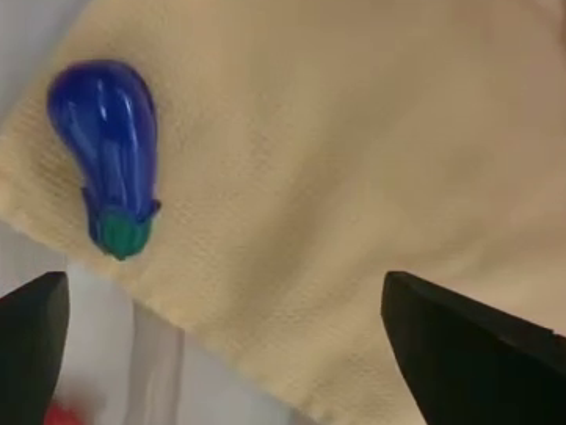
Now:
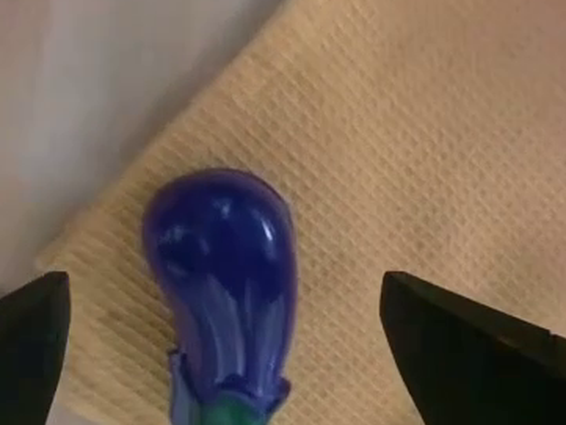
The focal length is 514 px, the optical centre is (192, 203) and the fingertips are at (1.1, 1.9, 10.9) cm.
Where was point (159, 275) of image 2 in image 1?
[63, 135]
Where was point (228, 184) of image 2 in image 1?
[100, 70]
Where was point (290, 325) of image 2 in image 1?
[154, 164]
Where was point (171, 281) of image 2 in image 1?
[71, 138]
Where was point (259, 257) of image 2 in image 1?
[123, 119]
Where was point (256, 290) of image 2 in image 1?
[126, 141]
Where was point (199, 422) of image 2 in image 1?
[101, 230]
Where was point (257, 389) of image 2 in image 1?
[134, 205]
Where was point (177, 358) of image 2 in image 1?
[82, 191]
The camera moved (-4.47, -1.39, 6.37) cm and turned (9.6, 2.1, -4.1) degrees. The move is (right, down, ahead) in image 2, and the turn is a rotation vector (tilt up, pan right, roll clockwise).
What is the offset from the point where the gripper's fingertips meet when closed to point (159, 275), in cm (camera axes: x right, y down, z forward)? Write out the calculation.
Match in image 1: (63, 135)
Lens distortion: small
Corrected for the turn = (63, 135) rotated by (-9.6, -2.1, 4.1) degrees = (46, 212)
Parallax in x = 46 - 159 = -113 px
Pixels from centre = 46 - 192 = -146 px
Depth = (focal length × move right - pixels from centre × move ahead) / parallax = (514 × (-4.47) - (-146) × 6.37) / (-113) = (-2297.58 - (-930.02)) / (-113) = -1367.56 / (-113) = 12.1 cm
Right of the camera = (x - centre x) × depth / focal length = (159 - 192) × 12.1 / 514 = -0.8 cm
Down from the camera = (y - centre y) × depth / focal length = (275 - 203) × 12.1 / 514 = 1.7 cm
Offset = (right, down, depth) - fingertips = (-0.8, 1.7, 12.1) - (1.1, 1.9, 10.9) = (-1.9, -0.2, 1.2) cm
Between the fingers? maybe
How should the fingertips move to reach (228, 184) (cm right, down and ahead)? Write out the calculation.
Match in image 1: (100, 70)
Lens distortion: small
Corrected for the turn = (100, 70) rotated by (-9.6, -2.1, 4.1) degrees = (90, 152)
Parallax in x = 90 - 228 = -138 px
Pixels from centre = 90 - 192 = -102 px
Depth = (focal length × move right - pixels from centre × move ahead) / parallax = (514 × (-4.47) - (-102) × 6.37) / (-138) = (-2297.58 - (-649.74)) / (-138) = -1647.84 / (-138) = 11.9 cm
Right of the camera = (x - centre x) × depth / focal length = (228 - 192) × 11.9 / 514 = 0.8 cm
Down from the camera = (y - centre y) × depth / focal length = (184 - 203) × 11.9 / 514 = -0.4 cm
Offset = (right, down, depth) - fingertips = (0.8, -0.4, 11.9) - (1.1, 1.9, 10.9) = (-0.3, -2.3, 1.0) cm
Between the fingers? no
